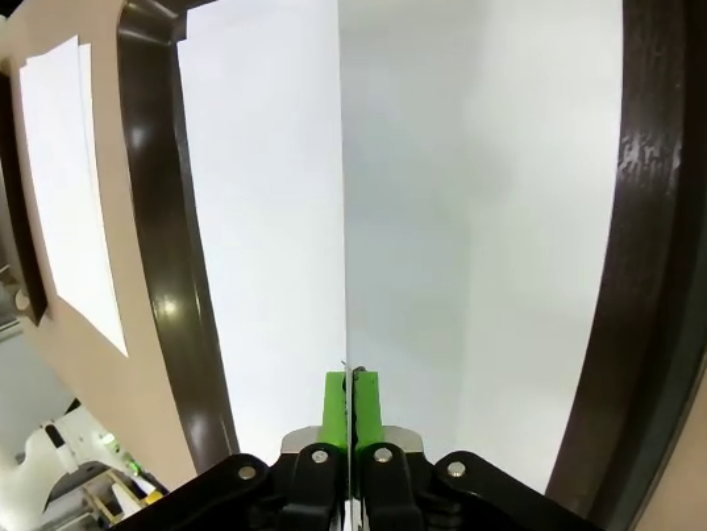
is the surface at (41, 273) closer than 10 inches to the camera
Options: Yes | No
No
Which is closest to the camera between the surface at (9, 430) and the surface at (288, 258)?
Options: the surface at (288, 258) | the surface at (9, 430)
the surface at (288, 258)
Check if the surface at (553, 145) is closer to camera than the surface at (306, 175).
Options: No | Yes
Yes
